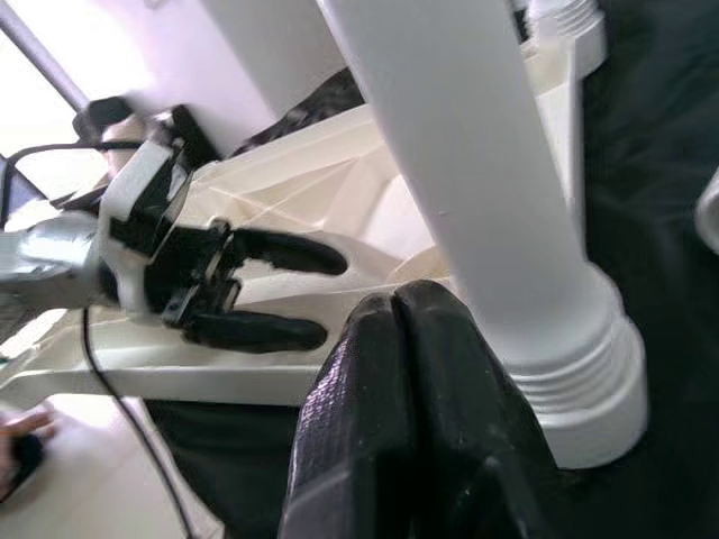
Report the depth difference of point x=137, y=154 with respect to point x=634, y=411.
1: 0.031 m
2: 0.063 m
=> 2: 0.063 m
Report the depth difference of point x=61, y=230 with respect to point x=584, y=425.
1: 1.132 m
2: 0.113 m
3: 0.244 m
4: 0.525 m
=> 2: 0.113 m
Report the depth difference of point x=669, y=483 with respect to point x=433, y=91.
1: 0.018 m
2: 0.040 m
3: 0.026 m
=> 2: 0.040 m
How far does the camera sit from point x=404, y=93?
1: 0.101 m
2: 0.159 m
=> 1: 0.101 m
